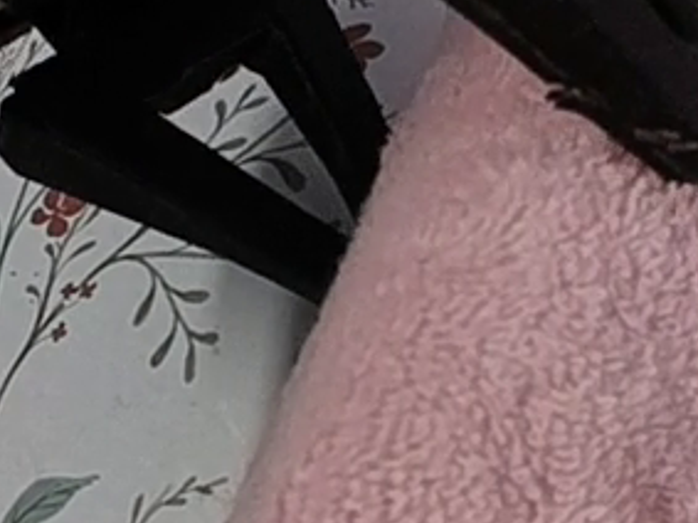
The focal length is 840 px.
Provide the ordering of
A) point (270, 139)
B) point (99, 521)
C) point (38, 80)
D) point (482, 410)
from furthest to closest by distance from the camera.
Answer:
point (270, 139) > point (99, 521) > point (38, 80) > point (482, 410)

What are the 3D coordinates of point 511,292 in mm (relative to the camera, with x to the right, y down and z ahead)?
(16, 3, 81)

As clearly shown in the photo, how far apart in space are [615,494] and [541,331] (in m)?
0.02

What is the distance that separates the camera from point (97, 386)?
0.17m

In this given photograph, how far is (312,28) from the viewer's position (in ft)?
0.49

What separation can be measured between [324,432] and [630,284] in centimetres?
3.4

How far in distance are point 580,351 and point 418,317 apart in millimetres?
16

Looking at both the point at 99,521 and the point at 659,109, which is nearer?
the point at 659,109

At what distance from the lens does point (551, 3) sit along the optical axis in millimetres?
73

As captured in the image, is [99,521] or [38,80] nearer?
[38,80]

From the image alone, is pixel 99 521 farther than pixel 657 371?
Yes

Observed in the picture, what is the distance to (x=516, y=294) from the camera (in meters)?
0.08

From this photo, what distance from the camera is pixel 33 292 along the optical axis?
0.18 m

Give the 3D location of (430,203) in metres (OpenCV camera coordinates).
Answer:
(0.009, -0.006, 0.090)

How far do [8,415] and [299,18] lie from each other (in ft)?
0.33

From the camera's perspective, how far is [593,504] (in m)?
0.07

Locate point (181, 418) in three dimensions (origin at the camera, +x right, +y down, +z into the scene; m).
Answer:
(-0.032, 0.029, 0.156)

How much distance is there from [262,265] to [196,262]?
0.05 meters

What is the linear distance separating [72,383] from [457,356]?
0.11 m

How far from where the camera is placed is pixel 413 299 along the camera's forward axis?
83 millimetres

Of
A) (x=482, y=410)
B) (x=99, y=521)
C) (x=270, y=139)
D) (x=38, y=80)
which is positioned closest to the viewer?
(x=482, y=410)

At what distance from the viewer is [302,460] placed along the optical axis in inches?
3.04

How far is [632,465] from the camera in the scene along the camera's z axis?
0.08m
